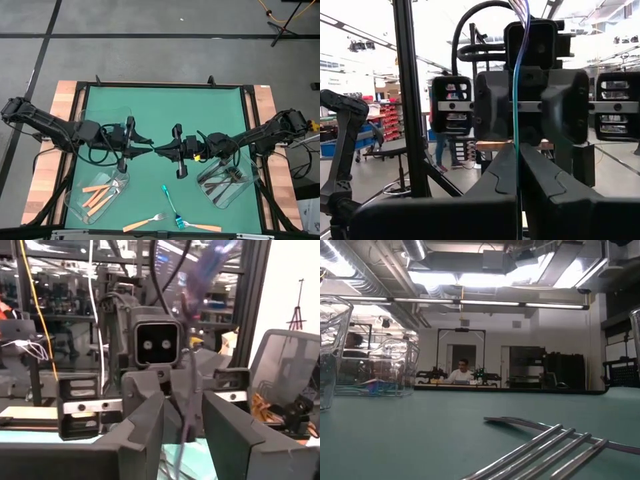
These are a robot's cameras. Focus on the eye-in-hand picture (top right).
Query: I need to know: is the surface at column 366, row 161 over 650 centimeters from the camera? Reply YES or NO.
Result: NO
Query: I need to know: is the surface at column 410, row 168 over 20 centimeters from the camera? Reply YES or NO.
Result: YES
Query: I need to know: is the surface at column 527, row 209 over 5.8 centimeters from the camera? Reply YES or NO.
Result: YES
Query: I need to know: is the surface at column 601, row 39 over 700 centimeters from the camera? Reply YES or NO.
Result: NO
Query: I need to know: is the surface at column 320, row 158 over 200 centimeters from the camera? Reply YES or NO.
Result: YES
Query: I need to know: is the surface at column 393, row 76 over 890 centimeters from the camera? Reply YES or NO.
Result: NO
